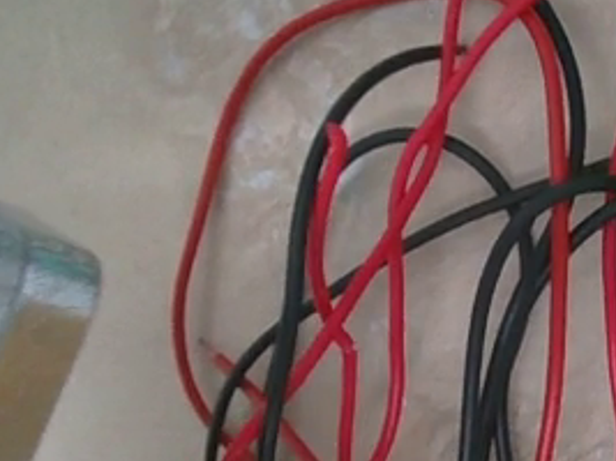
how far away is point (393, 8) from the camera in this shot 20.6 cm
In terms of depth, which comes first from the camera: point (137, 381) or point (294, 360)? Point (294, 360)
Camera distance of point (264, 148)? 22.3 cm
